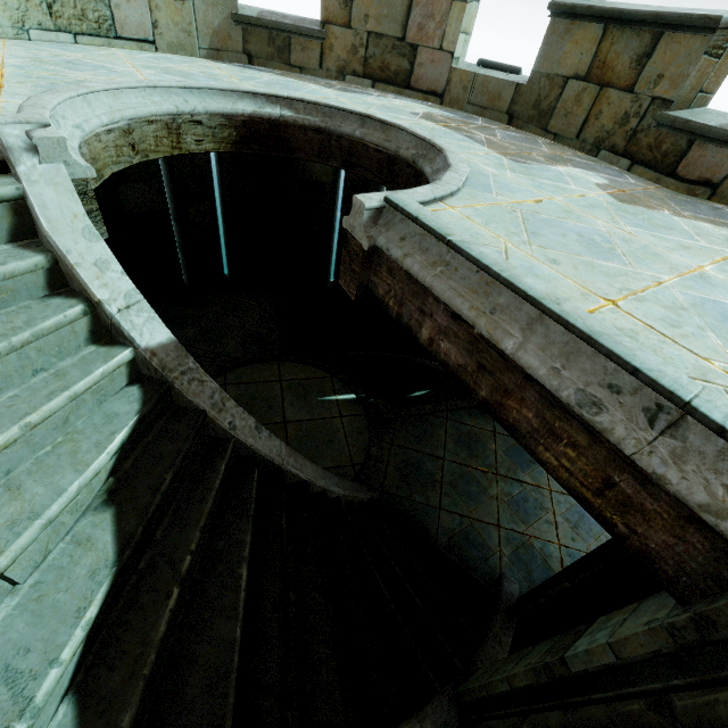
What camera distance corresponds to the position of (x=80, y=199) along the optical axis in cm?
249

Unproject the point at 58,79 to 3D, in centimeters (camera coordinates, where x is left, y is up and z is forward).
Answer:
(295, 275, 351)

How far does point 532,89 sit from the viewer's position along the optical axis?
5414mm

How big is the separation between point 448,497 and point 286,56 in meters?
7.98

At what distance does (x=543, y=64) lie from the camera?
205 inches

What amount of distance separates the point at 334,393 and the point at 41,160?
5.39 metres

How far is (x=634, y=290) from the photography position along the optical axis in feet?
6.72

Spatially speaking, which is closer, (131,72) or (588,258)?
(588,258)

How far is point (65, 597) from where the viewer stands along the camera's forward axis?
75.0 inches

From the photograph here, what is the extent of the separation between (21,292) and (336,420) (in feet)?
16.1

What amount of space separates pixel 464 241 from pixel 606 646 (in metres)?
2.02

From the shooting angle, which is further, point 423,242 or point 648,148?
point 648,148

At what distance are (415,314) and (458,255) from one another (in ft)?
1.54

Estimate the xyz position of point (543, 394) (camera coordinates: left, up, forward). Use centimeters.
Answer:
(-81, -14, 165)

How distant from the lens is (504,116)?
5836 millimetres

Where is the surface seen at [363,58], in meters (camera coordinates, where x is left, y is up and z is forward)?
(0.01, 5.29, 6.30)

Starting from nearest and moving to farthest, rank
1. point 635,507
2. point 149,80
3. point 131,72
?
point 635,507 → point 149,80 → point 131,72

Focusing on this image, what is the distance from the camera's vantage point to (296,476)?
142 inches

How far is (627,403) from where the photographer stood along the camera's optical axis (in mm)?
1393

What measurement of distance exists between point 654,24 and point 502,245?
435 centimetres

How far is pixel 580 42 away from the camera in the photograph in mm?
4777

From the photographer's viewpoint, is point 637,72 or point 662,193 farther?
point 637,72

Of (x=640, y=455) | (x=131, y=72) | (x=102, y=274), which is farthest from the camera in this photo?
(x=131, y=72)
